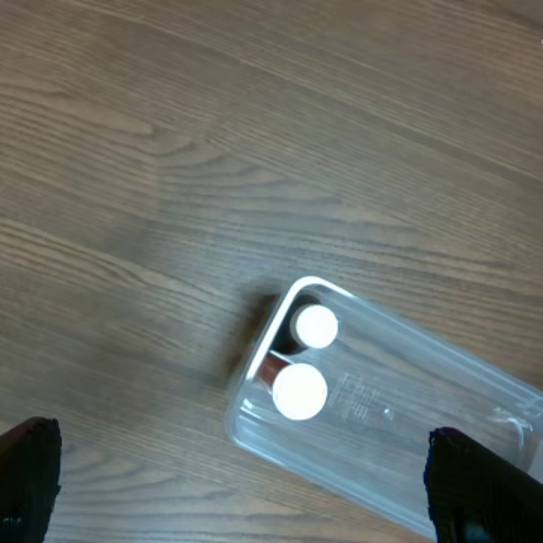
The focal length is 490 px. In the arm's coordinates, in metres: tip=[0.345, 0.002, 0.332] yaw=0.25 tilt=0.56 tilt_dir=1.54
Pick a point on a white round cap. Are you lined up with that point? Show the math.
White round cap: pixel (297, 391)
Going straight down, the gripper lands at: (172, 340)
Offset right in the image ≈ 0.072 m
Offset up in the image ≈ -0.022 m
Image right, in the arm's axes = (cos(yaw), sin(yaw)) = (cos(0.25), sin(0.25)) = (0.969, 0.247)
Image up, in the arm's axes = (-sin(yaw), cos(yaw)) = (-0.247, 0.969)
Move = offset right × image right + offset up × image up = 0.072 × (0.969, 0.247) + (-0.022) × (-0.247, 0.969) = (0.075, -0.004) m
Goal = tip + move = (0.345, 0.002) + (0.075, -0.004) = (0.420, -0.002) m
Distance to move = √(0.075² + (-0.004)²) = 0.075 m
Lined up (within 0.02 m)? 0.075 ≥ 0.02, so no
